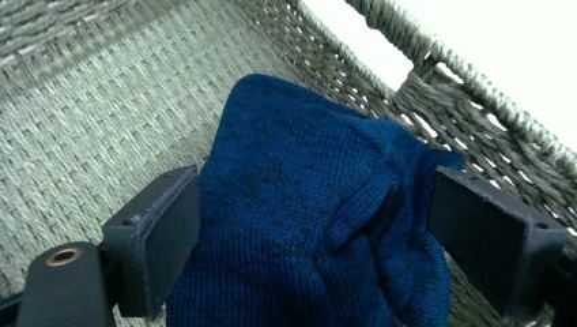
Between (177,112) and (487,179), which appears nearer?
(487,179)

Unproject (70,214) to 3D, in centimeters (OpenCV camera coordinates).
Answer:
(-15.2, 3.6, 20.5)

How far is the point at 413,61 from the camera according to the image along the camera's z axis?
0.130 meters

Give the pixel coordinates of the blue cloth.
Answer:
(300,179)

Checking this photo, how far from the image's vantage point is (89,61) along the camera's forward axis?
0.243m

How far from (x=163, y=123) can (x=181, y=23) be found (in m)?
0.095

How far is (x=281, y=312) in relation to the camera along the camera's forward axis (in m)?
0.102

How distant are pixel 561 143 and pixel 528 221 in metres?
0.064

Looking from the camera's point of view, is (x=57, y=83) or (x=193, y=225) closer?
(x=193, y=225)

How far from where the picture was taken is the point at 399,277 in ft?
0.372

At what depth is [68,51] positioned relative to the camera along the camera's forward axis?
0.246 metres

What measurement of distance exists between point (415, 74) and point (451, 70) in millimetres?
18

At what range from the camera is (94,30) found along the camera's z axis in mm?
252

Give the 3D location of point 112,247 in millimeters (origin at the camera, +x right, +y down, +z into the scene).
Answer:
(-37, 18, 62)

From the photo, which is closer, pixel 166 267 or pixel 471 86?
pixel 166 267

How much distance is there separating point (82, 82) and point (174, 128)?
90 millimetres

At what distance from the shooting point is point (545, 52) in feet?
0.838

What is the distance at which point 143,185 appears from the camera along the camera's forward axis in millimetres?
212

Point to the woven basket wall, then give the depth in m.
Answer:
(468, 130), 0.130 m
